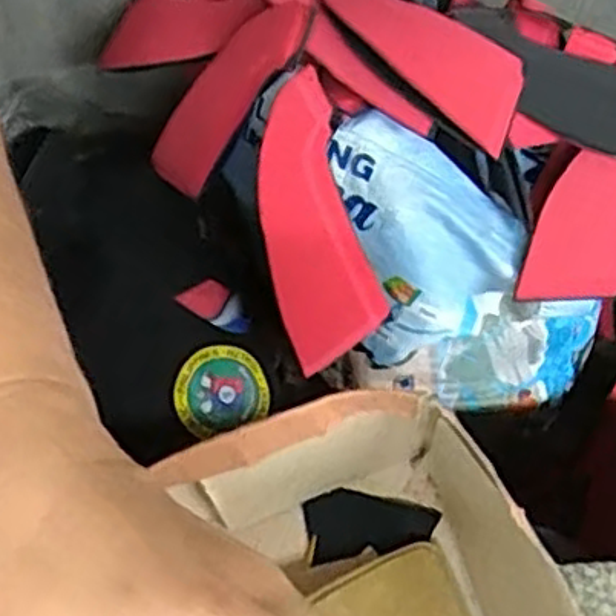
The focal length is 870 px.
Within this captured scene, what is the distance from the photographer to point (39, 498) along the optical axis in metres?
0.198

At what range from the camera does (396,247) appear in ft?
1.827

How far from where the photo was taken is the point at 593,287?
1.802 ft

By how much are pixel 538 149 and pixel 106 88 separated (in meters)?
0.425

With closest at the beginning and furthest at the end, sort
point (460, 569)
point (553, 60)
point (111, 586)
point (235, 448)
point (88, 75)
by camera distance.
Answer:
point (111, 586) < point (235, 448) < point (460, 569) < point (553, 60) < point (88, 75)

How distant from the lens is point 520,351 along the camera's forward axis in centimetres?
62.2

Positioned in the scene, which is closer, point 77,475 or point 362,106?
point 77,475

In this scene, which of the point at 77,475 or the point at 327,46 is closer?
the point at 77,475

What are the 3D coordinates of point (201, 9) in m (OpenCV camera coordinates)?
(-0.080, -0.224, 0.637)

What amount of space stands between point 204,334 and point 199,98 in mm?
172

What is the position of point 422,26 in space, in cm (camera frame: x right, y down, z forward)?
(7.5, -18.4, 55.6)

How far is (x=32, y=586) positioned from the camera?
0.614 ft

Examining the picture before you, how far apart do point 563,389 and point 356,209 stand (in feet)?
0.748

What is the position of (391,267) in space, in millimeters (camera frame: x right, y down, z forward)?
(54, -27, 563)

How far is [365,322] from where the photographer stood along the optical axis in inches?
22.37

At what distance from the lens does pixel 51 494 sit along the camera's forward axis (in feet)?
0.652

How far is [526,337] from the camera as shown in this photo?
61.5 centimetres

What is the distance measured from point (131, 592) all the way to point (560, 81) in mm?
513

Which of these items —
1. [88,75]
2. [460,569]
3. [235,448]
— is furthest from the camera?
[88,75]

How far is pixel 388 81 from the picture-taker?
534 mm

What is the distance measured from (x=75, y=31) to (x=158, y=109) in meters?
0.108

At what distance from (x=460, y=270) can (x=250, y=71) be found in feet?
0.639

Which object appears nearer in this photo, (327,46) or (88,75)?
(327,46)
